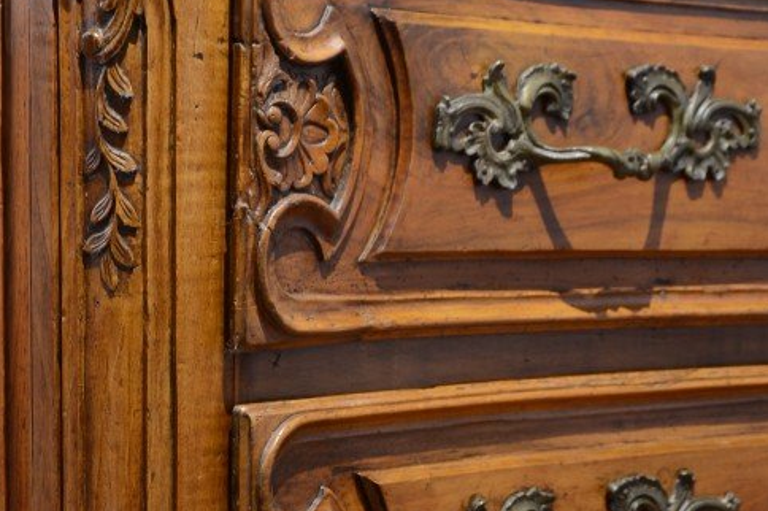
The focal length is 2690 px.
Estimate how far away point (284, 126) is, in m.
1.202
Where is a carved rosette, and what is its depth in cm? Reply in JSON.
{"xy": [295, 132], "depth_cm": 120.7}
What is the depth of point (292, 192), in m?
1.209
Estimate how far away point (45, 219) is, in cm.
117.4
